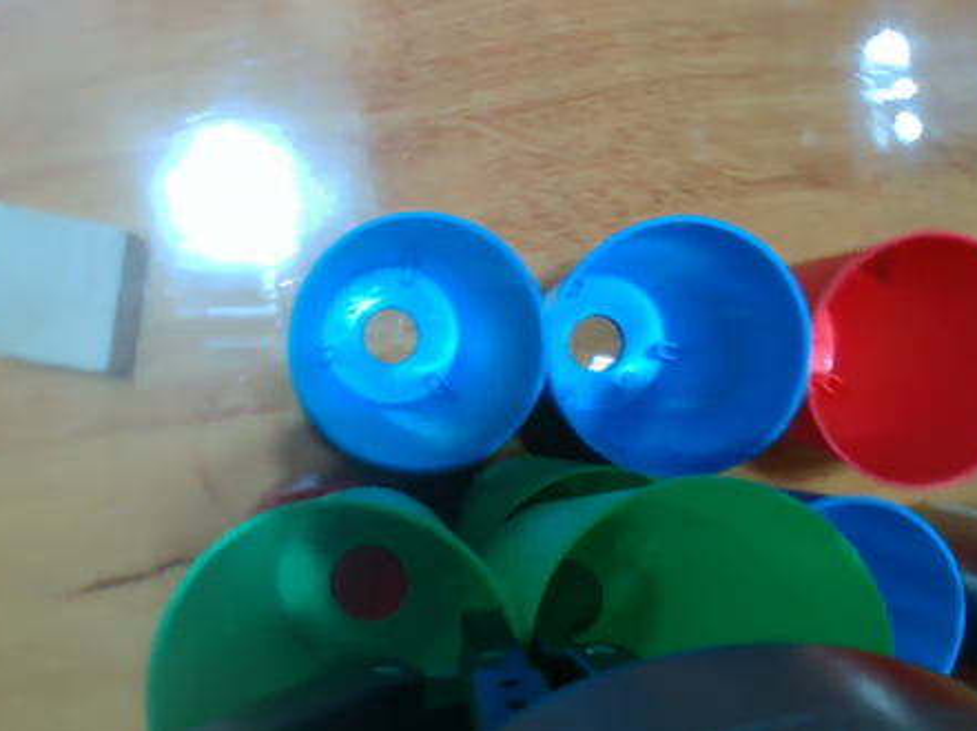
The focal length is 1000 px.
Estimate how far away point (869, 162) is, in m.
0.39
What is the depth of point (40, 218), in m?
0.32
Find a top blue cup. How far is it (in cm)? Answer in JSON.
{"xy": [419, 413], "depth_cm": 38.0}
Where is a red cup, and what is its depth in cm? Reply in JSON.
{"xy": [916, 408], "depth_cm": 34.6}
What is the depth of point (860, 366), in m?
0.38
